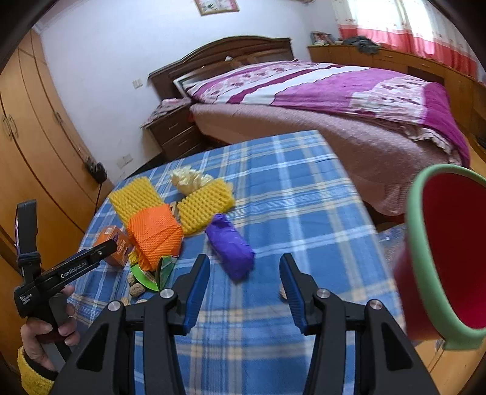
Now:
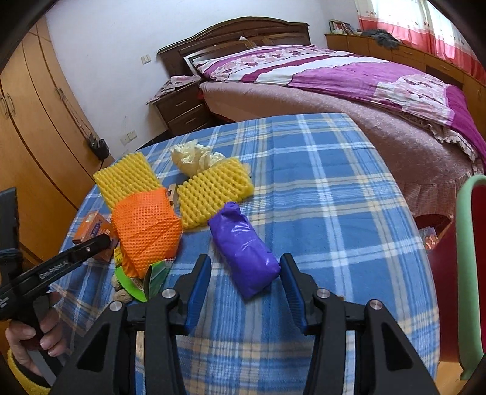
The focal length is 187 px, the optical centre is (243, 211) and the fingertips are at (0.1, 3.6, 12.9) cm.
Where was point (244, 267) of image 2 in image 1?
[230, 257]
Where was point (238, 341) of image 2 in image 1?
[226, 309]
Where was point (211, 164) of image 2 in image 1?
[202, 185]
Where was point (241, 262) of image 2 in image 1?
[228, 254]
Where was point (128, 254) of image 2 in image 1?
[143, 252]
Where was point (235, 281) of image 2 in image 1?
[224, 267]
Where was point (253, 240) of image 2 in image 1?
[235, 238]
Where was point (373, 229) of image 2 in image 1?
[328, 222]
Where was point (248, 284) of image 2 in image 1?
[233, 269]
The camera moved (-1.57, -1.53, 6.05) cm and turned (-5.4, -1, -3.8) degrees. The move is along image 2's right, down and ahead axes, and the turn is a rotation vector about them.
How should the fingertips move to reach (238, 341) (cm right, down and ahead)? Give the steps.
Same point in image 1: (226, 309)
Lens distortion: too large to triangulate
Depth ≈ 11.0 cm
Right of the camera ≈ -0.3 cm
Down from the camera ≈ 9.3 cm
From the fingertips = (right, down, depth) − fingertips = (-0.3, 9.3, 11.0) − (0.1, 3.6, 12.9) = (-0.4, 5.7, -1.9) cm
Between the fingers? no
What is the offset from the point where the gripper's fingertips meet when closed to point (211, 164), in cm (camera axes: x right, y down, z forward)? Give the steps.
Same point in image 1: (202, 185)
Lens distortion: small
Corrected for the turn = (202, 185) rotated by (5.4, 1, 3.8) degrees = (207, 164)
Parallax in x = 207 − 211 = -4 px, too small to triangulate
Depth ≈ 21.7 cm
Right of the camera ≈ -3.9 cm
Down from the camera ≈ -5.6 cm
From the fingertips = (right, down, depth) − fingertips = (-3.9, -5.6, 21.7) − (0.1, 3.6, 12.9) = (-4.0, -9.2, 8.8) cm
Between the fingers? no
